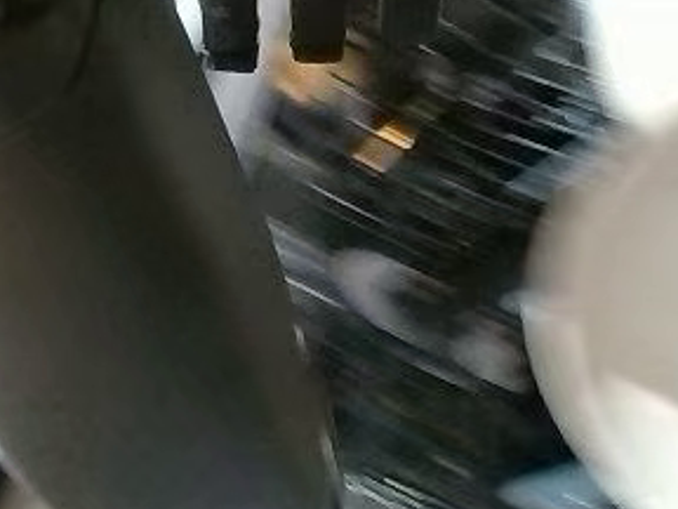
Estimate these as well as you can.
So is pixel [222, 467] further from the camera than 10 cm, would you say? No.
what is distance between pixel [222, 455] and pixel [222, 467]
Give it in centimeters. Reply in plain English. Around 0.2 cm, point to point.
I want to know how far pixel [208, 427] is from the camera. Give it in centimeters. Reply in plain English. It's roughly 7.8 cm from the lens.
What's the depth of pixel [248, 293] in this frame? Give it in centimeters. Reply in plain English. Somewhere near 7.3 cm.
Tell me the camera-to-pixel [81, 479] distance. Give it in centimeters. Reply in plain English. I'd say 7.9 cm.
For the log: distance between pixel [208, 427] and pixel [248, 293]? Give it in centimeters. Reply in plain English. I get 1.6 cm.
